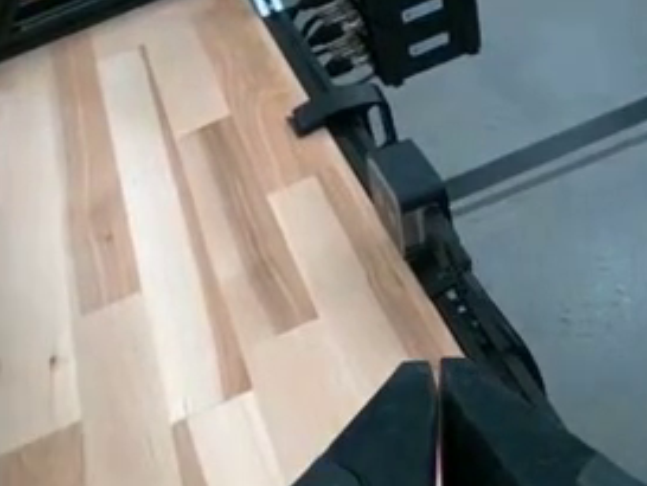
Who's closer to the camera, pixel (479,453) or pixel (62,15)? pixel (479,453)
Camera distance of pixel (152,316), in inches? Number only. 17.1
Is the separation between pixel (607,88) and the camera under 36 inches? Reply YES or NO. NO.
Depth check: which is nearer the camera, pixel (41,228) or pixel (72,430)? pixel (72,430)
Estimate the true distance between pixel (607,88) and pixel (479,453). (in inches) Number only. 72.9
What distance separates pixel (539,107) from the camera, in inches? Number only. 70.2
